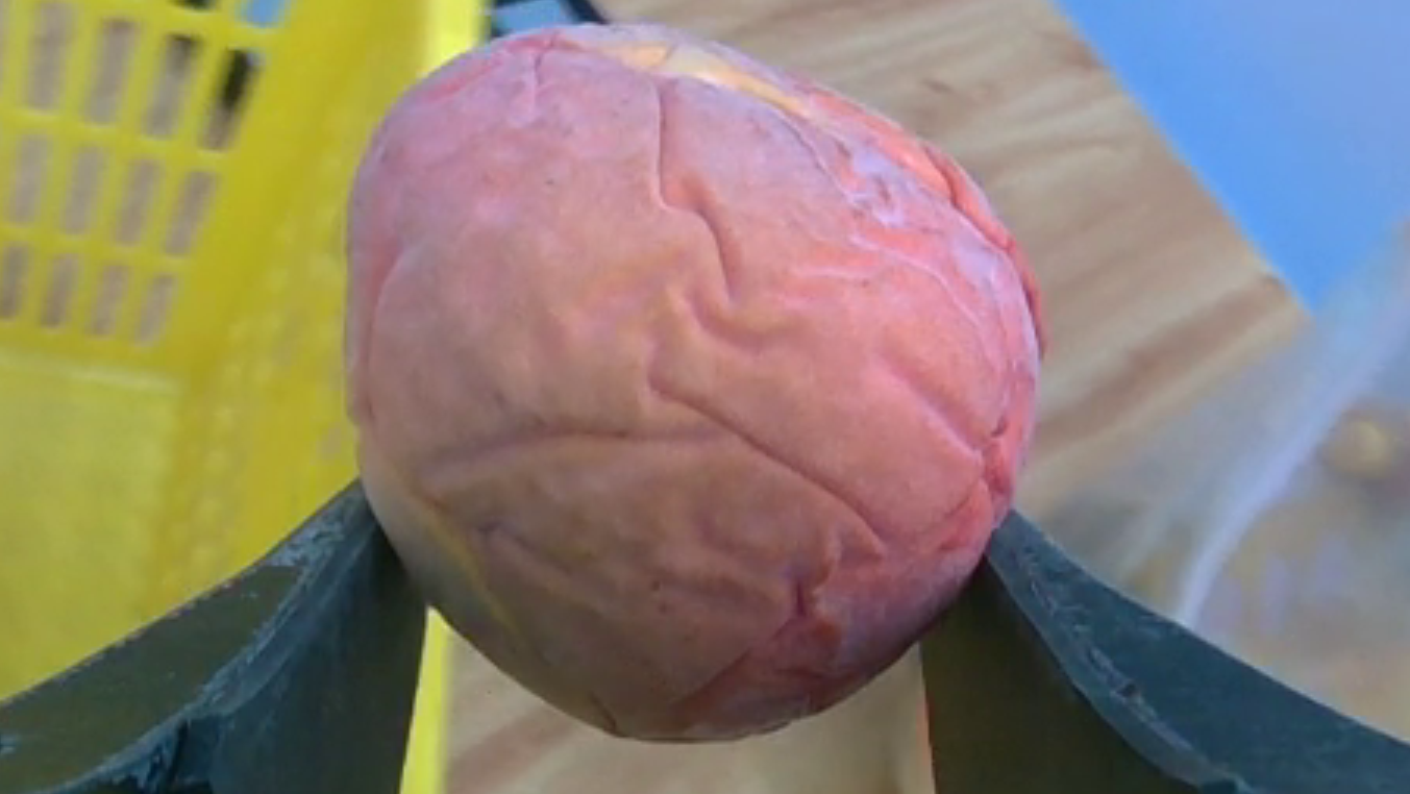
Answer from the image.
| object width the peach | 2.4 inches |
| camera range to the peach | 4.0 inches |
